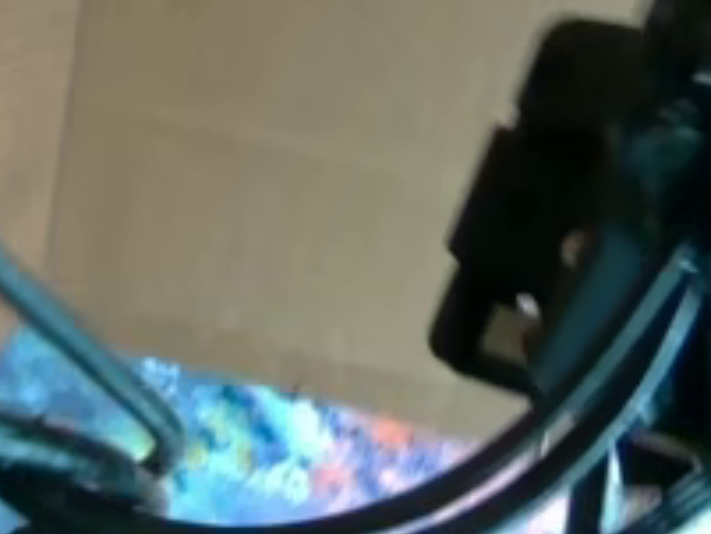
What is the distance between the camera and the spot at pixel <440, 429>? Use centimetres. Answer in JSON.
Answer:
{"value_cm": 100.2}
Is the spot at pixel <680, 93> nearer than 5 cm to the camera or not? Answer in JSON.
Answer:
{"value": false}
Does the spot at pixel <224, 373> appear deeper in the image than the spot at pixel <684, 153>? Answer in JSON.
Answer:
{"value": true}
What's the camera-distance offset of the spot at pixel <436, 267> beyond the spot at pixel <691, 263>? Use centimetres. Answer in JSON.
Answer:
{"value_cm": 80.1}
